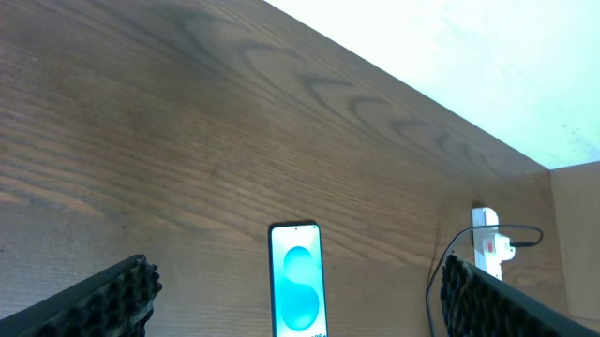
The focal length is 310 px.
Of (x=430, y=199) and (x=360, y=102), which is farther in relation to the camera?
(x=430, y=199)

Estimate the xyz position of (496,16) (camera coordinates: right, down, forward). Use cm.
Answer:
(28.2, -22.2, 43.8)

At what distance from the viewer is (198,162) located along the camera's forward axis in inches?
13.97

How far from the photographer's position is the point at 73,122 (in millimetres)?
296

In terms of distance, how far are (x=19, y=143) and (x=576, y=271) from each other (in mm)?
1158

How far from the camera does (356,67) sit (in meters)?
0.535

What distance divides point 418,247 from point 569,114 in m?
0.467

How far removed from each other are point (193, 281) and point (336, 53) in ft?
1.335

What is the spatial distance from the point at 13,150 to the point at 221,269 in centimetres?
22.4

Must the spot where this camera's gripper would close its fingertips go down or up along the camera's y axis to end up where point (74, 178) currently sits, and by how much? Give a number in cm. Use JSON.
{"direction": "up", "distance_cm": 2.5}

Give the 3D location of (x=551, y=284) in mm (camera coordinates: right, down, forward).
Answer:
(642, 297, 777)

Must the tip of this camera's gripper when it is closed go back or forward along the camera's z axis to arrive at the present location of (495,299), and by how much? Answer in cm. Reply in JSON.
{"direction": "back", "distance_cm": 2.2}

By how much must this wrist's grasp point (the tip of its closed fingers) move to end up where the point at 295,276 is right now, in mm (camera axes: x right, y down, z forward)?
(-8, 102, 288)

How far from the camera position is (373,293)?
17.95 inches

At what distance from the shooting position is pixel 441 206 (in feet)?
1.933

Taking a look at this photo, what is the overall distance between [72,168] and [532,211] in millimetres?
984

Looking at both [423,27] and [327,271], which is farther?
[423,27]

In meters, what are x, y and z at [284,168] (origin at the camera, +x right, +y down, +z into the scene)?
(-0.025, 0.000, 0.416)

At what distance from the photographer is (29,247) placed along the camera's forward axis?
26.1cm

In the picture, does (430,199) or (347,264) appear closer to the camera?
(347,264)

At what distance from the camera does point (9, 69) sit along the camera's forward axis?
27.8 centimetres

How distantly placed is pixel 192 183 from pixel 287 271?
0.158 m

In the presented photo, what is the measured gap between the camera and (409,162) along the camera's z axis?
56.4cm

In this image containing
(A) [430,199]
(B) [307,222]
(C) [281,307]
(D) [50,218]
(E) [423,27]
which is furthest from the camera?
(A) [430,199]

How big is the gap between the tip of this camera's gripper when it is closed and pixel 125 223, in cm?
27.3

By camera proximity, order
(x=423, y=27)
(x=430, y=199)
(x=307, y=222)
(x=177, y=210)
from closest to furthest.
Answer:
(x=177, y=210) < (x=307, y=222) < (x=423, y=27) < (x=430, y=199)

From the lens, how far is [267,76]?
1.411 ft
